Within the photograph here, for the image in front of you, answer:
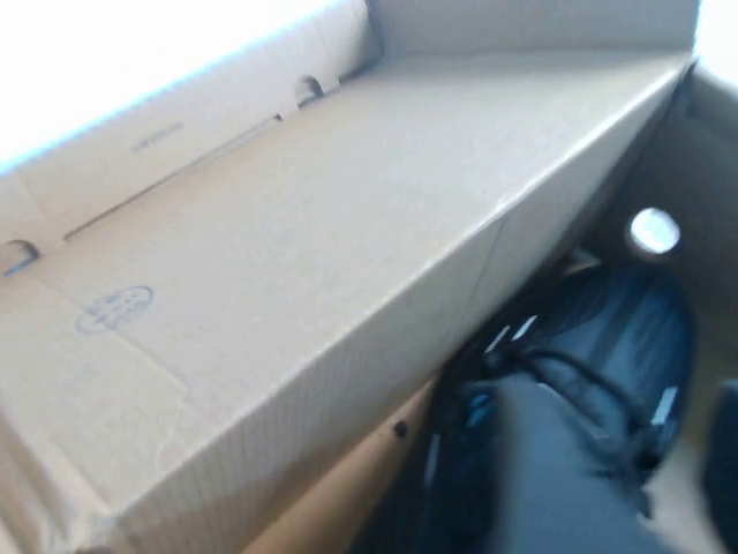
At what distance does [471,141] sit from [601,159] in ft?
0.183

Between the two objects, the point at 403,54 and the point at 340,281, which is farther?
the point at 403,54

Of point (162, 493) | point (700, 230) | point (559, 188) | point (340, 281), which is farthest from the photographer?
point (700, 230)

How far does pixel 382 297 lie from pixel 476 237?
46mm

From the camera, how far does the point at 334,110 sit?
1.262 ft

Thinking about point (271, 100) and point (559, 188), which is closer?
point (559, 188)

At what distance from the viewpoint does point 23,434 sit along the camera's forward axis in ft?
0.728

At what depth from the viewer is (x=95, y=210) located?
0.347 metres

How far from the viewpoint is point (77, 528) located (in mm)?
186

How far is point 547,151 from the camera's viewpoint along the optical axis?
0.914 feet

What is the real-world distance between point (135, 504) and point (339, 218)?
13.6 centimetres

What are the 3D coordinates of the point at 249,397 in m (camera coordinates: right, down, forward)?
(-0.034, 0.031, 0.209)

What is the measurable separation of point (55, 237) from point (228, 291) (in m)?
0.130

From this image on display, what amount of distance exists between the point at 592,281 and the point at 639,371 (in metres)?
0.055

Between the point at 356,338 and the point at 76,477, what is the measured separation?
0.092 metres

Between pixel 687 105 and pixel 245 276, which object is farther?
pixel 687 105

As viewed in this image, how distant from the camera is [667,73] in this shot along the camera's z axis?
0.995ft

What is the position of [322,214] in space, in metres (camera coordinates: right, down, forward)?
(-0.018, -0.032, 0.289)

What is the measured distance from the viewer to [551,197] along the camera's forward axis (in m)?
0.285

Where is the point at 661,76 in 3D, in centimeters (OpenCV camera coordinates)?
(12.7, -9.3, 30.3)

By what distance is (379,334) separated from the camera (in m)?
0.242

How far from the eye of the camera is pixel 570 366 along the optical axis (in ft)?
1.039

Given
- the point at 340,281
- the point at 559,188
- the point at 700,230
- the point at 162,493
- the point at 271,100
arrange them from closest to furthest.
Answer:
the point at 162,493 < the point at 340,281 < the point at 559,188 < the point at 700,230 < the point at 271,100
